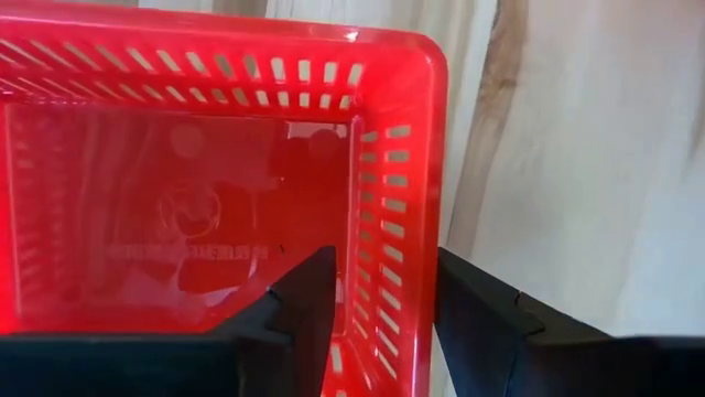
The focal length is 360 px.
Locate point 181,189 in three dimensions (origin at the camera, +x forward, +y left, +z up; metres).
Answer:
(0.131, 0.064, 0.005)

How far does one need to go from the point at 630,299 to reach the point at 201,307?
190mm

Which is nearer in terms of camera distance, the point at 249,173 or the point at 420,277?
the point at 420,277

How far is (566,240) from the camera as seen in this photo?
0.16 meters

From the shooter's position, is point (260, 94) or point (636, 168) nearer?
point (260, 94)

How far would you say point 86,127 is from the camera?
0.410ft

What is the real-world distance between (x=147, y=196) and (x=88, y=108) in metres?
0.04

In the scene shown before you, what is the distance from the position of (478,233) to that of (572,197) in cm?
4.5

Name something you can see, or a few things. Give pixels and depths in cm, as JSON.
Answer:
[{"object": "side wall", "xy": [392, 210], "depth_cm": 10.3}]

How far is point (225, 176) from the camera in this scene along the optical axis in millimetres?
132

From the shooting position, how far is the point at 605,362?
0.138 ft

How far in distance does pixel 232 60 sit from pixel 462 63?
9.3 cm

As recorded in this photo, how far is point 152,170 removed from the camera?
129 mm

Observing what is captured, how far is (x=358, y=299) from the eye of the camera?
5.35 inches

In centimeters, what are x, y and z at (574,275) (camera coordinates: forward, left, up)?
(15.9, -9.8, -3.3)

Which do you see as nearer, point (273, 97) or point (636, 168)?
point (273, 97)

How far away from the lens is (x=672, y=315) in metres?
0.17

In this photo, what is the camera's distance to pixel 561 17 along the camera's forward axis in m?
0.14
